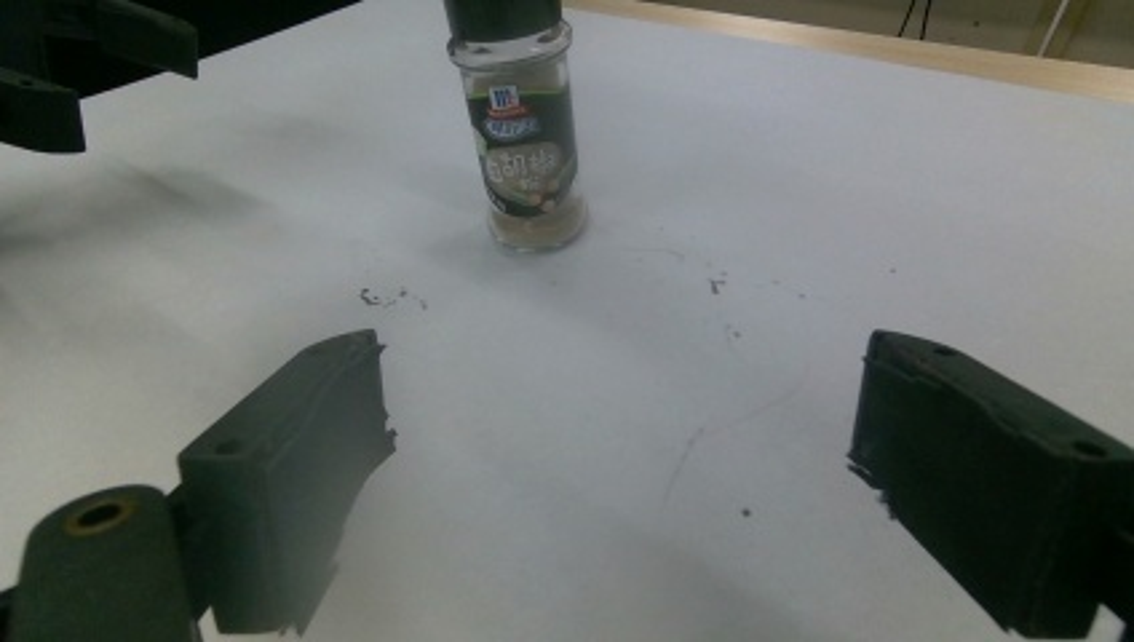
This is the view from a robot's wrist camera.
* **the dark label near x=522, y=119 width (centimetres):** 3
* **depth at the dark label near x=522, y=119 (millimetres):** 196
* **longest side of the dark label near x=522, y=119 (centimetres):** 5
